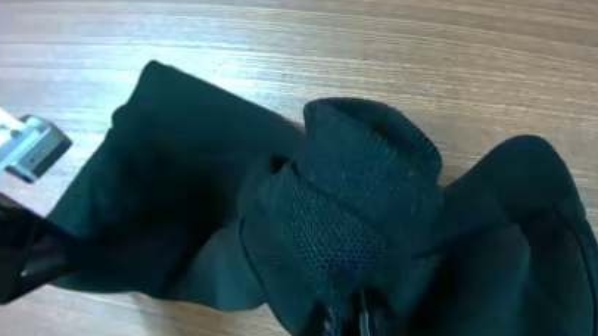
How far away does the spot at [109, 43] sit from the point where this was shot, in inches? Roughly 20 inches.
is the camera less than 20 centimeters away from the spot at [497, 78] no
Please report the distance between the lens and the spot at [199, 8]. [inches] Roughly 18 inches from the viewpoint.
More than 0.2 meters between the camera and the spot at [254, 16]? yes
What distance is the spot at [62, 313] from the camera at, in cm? 48 centimeters.
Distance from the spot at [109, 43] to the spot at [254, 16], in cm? 16 centimeters
